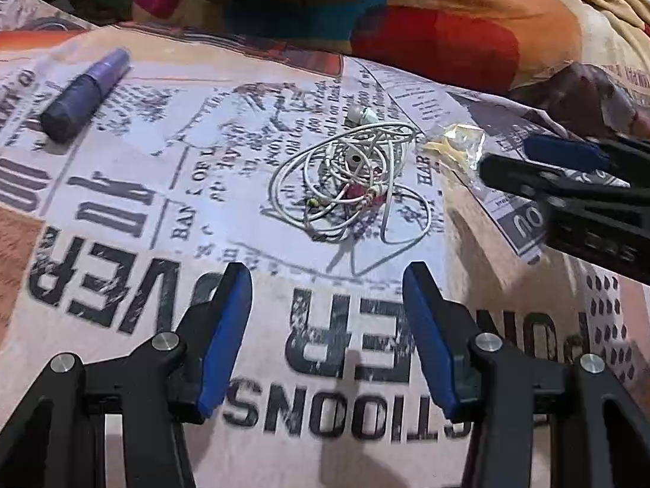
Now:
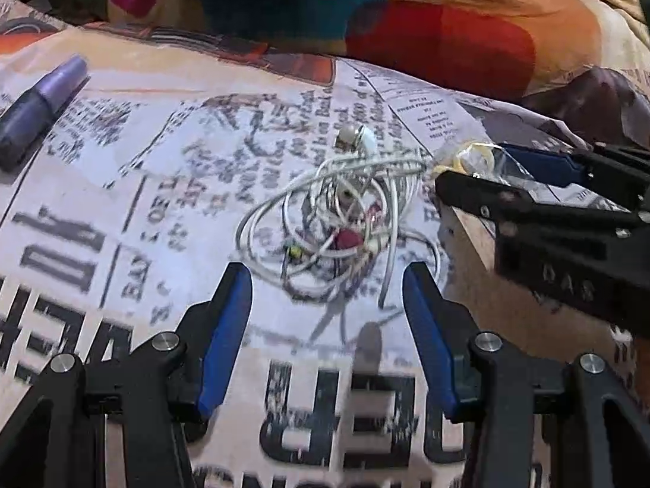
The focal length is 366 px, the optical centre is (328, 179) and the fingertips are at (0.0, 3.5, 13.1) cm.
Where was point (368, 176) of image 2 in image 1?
[371, 147]
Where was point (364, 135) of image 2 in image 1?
[368, 115]
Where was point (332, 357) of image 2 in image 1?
[344, 285]
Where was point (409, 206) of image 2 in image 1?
[404, 171]
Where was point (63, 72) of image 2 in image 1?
[108, 62]
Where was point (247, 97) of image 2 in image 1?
[270, 85]
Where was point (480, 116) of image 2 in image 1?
[467, 104]
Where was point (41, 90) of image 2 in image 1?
[93, 76]
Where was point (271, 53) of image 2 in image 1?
[288, 50]
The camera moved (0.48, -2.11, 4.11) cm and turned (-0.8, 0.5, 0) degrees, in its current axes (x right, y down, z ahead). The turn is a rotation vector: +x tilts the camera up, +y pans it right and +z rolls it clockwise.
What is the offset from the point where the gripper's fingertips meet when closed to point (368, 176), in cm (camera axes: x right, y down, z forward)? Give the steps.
In image 1: (371, 147)
Lens distortion: small
Without the rotation = (371, 147) rotated by (0.8, -0.5, 0) degrees = (368, 142)
Disparity in y = 142 - 176 = -34 px
Pixels from centre = 142 - 179 = -37 px
Depth = (focal length * move down - pixels from centre * move ahead) / disparity = (366 * (-2.11) - (-37) * 4.11) / (-34) = (-772.26 - (-152.07)) / (-34) = -620.19 / (-34) = 18.2 cm
Right of the camera = (x - centre x) * depth / focal length = (368 - 328) * 18.2 / 366 = 2.0 cm
Down from the camera = (y - centre y) * depth / focal length = (176 - 179) * 18.2 / 366 = -0.1 cm
Offset = (right, down, depth) - fingertips = (2.0, -0.1, 18.2) - (0.0, 3.5, 13.1) = (2.0, -3.6, 5.1) cm
Between the fingers? no
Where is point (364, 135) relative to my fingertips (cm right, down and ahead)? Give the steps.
In image 1: (368, 115)
Lens distortion: small
Without the rotation = (368, 115) rotated by (0.8, -0.5, 0) degrees = (365, 110)
Disparity in y = 110 - 135 = -25 px
Pixels from centre = 110 - 179 = -69 px
Depth = (focal length * move down - pixels from centre * move ahead) / disparity = (366 * (-2.11) - (-69) * 4.11) / (-25) = (-772.26 - (-283.59)) / (-25) = -488.67 / (-25) = 19.5 cm
Right of the camera = (x - centre x) * depth / focal length = (364 - 328) * 19.5 / 366 = 1.9 cm
Down from the camera = (y - centre y) * depth / focal length = (135 - 179) * 19.5 / 366 = -2.3 cm
Offset = (right, down, depth) - fingertips = (1.9, -2.3, 19.5) - (0.0, 3.5, 13.1) = (1.9, -5.8, 6.4) cm
Between the fingers? no
